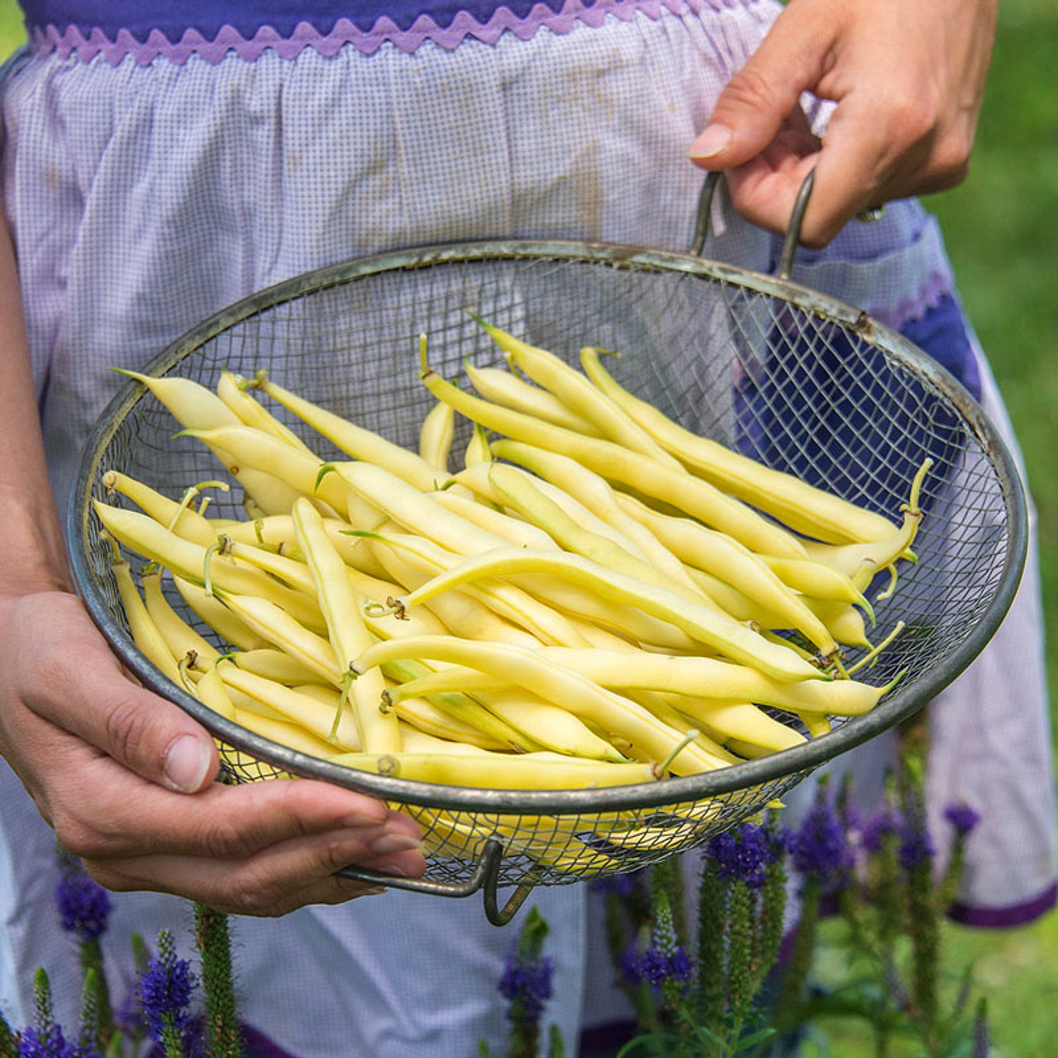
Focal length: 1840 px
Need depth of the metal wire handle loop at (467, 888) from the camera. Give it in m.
Approximately 0.508 m
